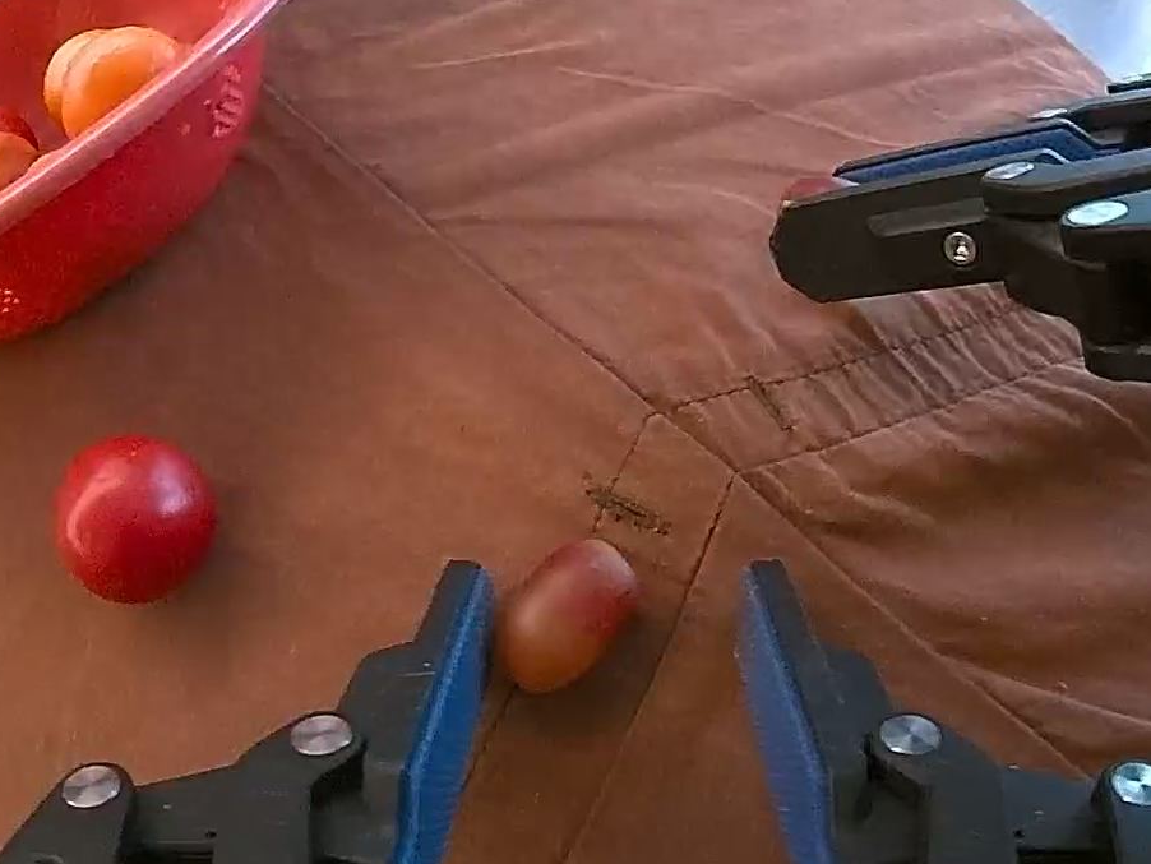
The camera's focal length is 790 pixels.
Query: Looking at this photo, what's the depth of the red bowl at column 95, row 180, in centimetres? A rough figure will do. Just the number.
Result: 13
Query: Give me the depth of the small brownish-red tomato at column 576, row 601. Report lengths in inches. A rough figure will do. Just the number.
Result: 5
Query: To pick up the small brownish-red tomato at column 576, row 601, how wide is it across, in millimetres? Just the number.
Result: 17
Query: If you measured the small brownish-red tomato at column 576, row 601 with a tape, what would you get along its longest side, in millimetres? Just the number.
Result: 25
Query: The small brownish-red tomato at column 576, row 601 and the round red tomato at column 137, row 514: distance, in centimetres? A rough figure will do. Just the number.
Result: 8
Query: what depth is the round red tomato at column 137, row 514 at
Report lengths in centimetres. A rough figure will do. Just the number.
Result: 12
